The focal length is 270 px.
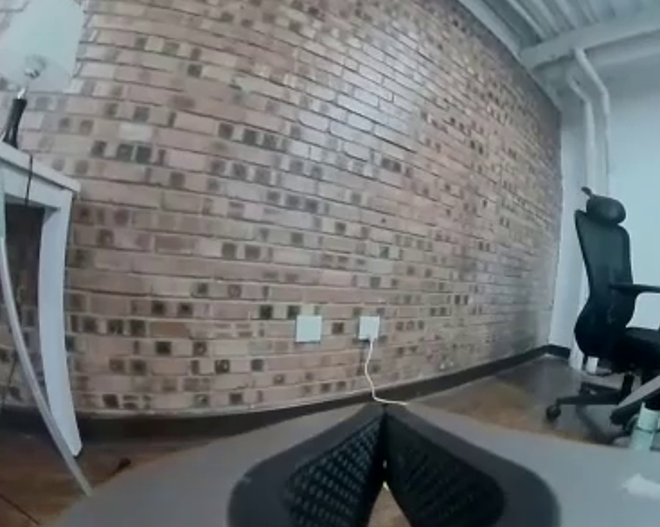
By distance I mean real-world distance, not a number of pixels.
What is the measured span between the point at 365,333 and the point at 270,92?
37.43 inches

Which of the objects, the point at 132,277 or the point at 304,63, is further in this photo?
the point at 304,63

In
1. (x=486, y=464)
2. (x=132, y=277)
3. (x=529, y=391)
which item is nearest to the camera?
(x=486, y=464)

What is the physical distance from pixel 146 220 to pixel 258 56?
639 millimetres

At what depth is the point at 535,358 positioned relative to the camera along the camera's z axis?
5.801ft

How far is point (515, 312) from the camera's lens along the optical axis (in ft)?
5.19

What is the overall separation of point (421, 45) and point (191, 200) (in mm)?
1282

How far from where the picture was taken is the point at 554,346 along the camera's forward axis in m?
1.83

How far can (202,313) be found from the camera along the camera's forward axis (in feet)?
2.64

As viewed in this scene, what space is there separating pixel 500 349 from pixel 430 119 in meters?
1.50

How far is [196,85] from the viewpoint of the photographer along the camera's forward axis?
2.433 ft

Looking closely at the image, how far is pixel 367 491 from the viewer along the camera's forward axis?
85 mm

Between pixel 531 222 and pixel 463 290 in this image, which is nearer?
pixel 463 290

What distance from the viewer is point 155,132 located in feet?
2.33

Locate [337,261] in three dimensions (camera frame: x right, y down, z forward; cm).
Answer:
(2.5, -0.7, 98.5)

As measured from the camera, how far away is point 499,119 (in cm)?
139.6

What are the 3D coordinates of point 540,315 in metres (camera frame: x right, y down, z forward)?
(1.718, 0.437, 1.786)
